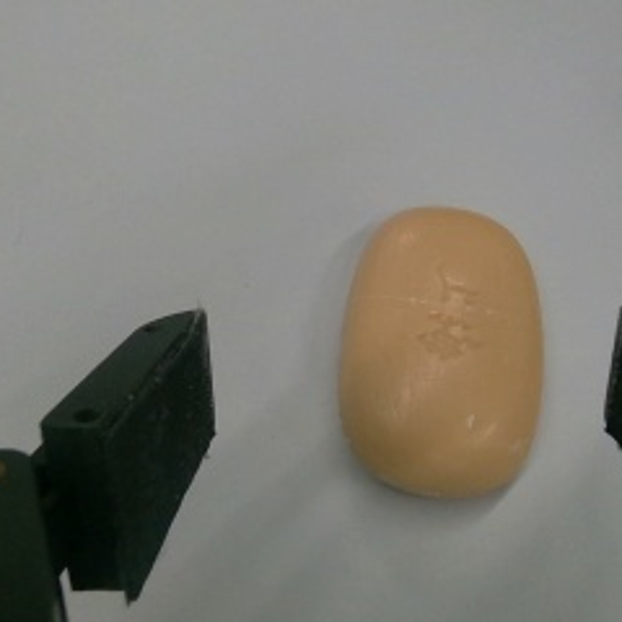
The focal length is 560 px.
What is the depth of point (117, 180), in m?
0.205
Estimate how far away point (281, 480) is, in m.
0.156
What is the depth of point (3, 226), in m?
0.193
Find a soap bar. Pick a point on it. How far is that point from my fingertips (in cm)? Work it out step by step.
Where the fingertips would meet: pixel (400, 348), depth ≈ 11.4 cm
Soap bar: pixel (441, 335), depth ≈ 15.3 cm
Forward = object depth − fingertip depth = 15.3 − 11.4 = 3.9 cm
Right of the fingertips ≈ 1.5 cm
Down from the fingertips ≈ -0.1 cm
Total distance = √(forward² + right² + down²) = √(3.9² + 1.5² + (-0.1)²) = 4.2 cm
